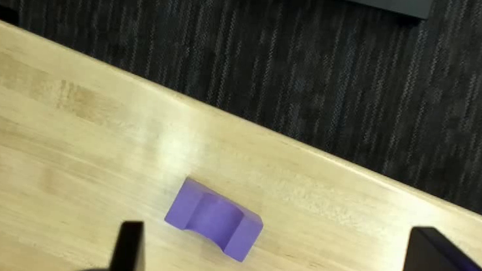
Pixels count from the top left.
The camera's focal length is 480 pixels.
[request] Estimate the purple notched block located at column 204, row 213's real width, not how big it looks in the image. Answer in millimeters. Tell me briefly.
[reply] Around 38 millimeters, I'd say.
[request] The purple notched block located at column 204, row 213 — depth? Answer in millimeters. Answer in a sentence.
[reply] I'd estimate 411 millimeters.
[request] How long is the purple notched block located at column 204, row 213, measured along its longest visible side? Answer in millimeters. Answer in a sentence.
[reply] It's about 76 millimeters long.
